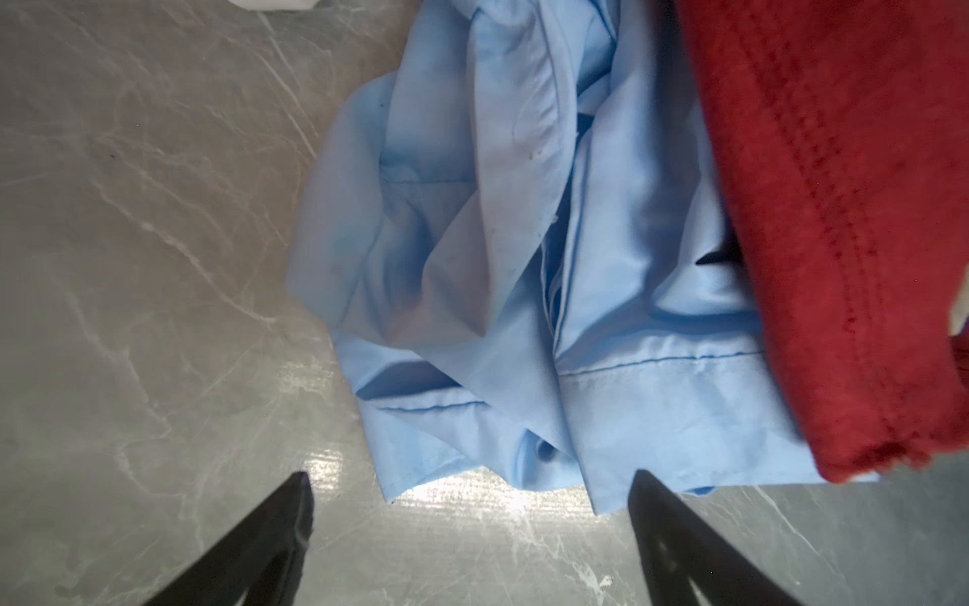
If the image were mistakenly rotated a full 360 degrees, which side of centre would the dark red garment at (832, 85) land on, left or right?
Right.
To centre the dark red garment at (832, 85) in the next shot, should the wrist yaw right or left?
Right.
